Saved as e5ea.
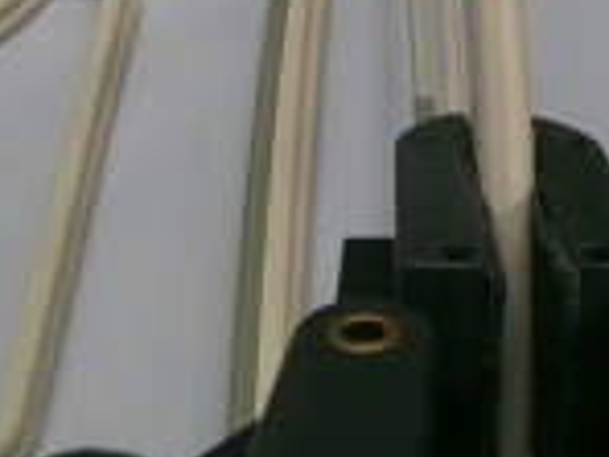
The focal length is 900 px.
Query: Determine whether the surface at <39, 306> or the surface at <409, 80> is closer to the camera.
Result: The surface at <39, 306> is nearer the lens.
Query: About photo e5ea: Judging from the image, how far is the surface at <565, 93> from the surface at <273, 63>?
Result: Around 3.6 inches.
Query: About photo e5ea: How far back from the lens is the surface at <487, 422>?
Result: Its depth is about 3.3 inches.
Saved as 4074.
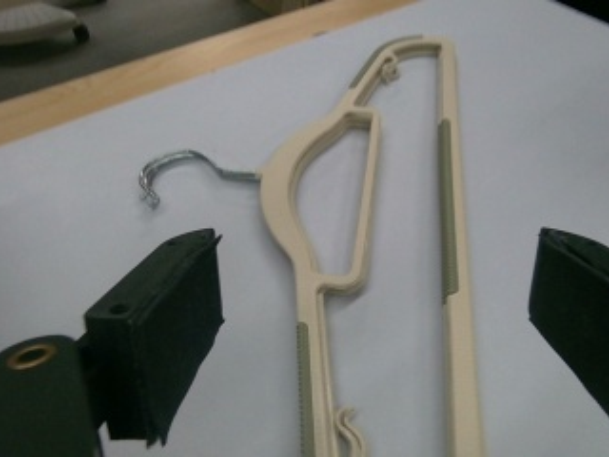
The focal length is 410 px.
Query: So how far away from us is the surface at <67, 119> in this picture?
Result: The depth is 14.6 inches.
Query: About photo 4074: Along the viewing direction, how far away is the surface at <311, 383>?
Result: Roughly 7.6 inches.
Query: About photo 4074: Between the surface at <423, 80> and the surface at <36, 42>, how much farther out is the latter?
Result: That's about 50.3 inches.
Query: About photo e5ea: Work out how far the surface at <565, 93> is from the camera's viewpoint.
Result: Its depth is about 10.8 inches.
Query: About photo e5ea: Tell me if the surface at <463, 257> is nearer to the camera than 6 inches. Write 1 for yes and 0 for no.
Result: 1
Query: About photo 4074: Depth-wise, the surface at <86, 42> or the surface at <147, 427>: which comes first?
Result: The surface at <147, 427> is closest.
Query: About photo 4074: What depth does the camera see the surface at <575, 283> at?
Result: About 3.1 inches from the camera.
